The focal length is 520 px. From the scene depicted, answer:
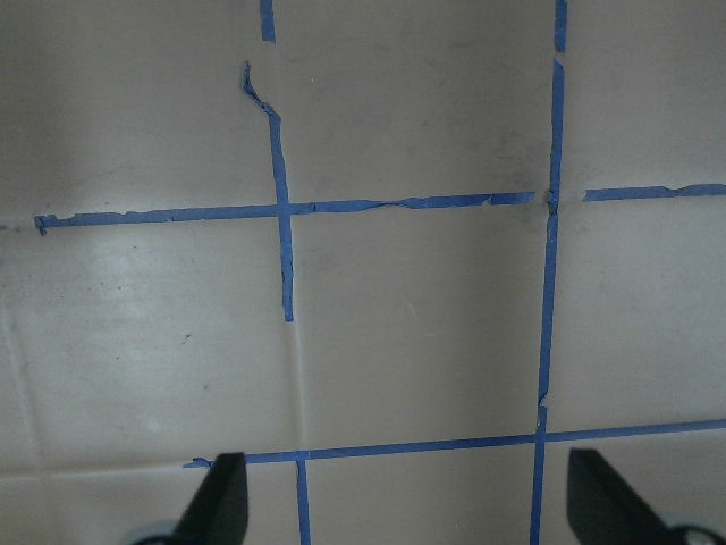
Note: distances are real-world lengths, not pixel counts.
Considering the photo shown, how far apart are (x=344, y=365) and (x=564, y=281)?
21.7 centimetres

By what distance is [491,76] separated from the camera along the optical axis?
43.2 cm

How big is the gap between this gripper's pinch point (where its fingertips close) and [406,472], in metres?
0.39

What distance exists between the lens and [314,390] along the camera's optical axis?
1.610 feet

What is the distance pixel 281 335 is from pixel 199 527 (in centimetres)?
36.9

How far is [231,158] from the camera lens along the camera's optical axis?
435mm

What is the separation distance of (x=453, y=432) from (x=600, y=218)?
0.797 feet

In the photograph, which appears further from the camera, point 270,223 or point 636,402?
point 636,402

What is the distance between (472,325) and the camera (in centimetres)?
48.5

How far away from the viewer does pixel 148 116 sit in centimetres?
42.3

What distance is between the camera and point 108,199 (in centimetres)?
43.6

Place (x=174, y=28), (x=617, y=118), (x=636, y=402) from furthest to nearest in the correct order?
(x=636, y=402), (x=617, y=118), (x=174, y=28)

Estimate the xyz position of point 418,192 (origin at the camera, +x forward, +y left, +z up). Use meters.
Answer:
(0.452, -0.041, 0.066)

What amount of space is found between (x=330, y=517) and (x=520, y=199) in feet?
1.18

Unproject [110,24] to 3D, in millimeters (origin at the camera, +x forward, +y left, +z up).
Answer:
(404, 201, 190)

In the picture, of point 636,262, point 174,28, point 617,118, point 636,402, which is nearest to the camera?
point 174,28

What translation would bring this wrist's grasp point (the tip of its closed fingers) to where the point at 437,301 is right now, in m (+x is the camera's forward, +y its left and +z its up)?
(0.318, -0.051, 0.031)

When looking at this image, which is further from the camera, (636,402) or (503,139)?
(636,402)

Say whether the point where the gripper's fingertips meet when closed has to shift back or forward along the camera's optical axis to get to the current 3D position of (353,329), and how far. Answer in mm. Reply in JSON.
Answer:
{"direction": "forward", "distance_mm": 319}

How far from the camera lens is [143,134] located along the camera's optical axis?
42.6cm

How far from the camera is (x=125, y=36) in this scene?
0.41 metres

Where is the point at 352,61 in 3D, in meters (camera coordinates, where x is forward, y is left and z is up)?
(0.422, 0.014, 0.167)

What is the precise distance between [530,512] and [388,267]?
0.993 feet

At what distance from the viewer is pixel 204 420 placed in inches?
19.33

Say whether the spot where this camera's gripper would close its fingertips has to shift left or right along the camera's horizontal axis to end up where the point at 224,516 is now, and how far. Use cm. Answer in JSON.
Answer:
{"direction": "left", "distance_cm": 4.5}

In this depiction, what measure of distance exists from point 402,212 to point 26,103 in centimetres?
31.5

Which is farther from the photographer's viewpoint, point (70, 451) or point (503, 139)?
point (70, 451)
